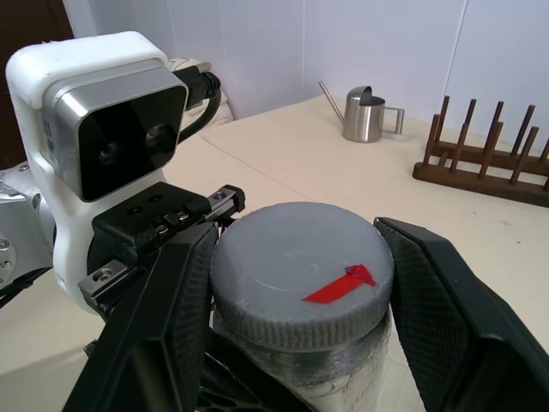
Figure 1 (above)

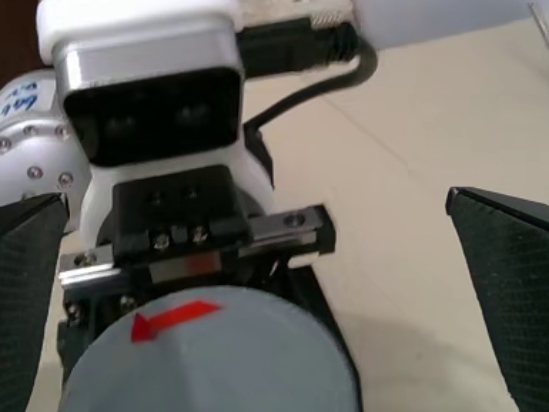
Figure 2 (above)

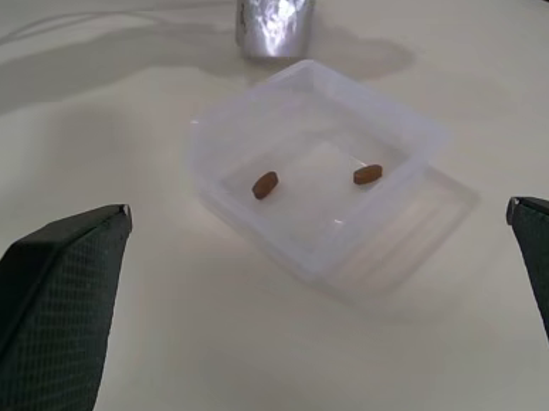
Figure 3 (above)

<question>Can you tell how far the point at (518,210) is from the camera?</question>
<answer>Approximately 0.103 metres</answer>
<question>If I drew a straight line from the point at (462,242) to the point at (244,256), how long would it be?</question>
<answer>Approximately 0.108 metres</answer>
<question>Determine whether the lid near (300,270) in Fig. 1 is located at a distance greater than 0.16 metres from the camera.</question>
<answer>No</answer>
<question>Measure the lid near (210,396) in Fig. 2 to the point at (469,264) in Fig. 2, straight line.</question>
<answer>Approximately 0.050 metres</answer>
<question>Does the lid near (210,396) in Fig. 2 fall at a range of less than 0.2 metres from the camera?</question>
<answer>Yes</answer>
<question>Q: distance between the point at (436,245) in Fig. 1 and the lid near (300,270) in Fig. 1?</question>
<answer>Approximately 0.031 metres</answer>
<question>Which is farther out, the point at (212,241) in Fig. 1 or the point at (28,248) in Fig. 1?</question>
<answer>The point at (28,248) in Fig. 1</answer>
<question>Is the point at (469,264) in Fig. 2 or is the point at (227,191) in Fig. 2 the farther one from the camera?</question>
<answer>The point at (227,191) in Fig. 2</answer>
